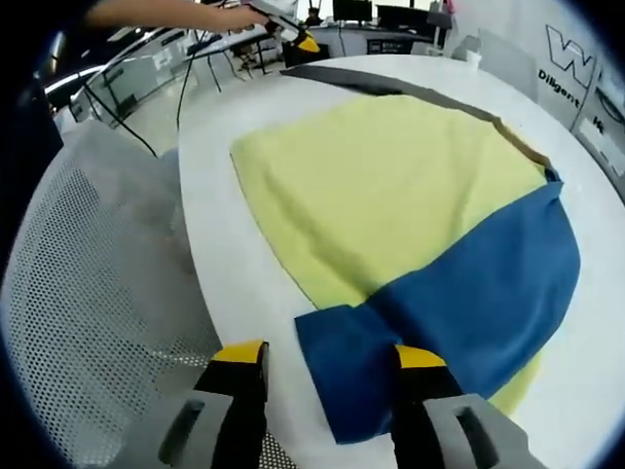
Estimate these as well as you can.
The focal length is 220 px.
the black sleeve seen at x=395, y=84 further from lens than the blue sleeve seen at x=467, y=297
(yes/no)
Yes
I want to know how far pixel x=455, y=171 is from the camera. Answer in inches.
Pixel x=455, y=171 sits about 7.2in away.
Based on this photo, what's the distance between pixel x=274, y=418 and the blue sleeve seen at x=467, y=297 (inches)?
About 5.7in, straight-line.
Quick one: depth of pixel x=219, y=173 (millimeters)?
223mm or so.
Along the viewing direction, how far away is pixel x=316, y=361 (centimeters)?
I'd say 11.3cm.
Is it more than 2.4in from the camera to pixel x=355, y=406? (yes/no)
Yes
